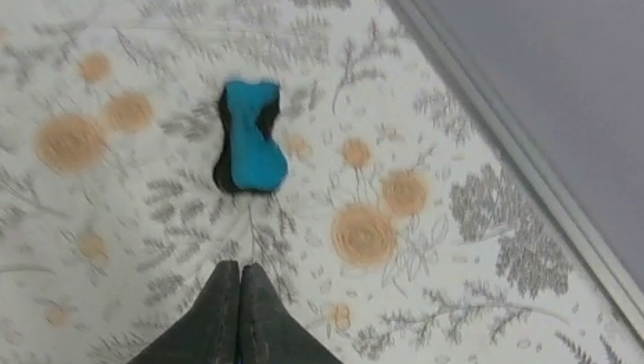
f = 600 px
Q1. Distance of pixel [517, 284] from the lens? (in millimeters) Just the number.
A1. 372

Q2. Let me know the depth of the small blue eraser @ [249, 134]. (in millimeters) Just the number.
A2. 342

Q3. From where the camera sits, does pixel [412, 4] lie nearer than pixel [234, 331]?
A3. Nope.

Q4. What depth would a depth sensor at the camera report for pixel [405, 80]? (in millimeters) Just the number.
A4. 417

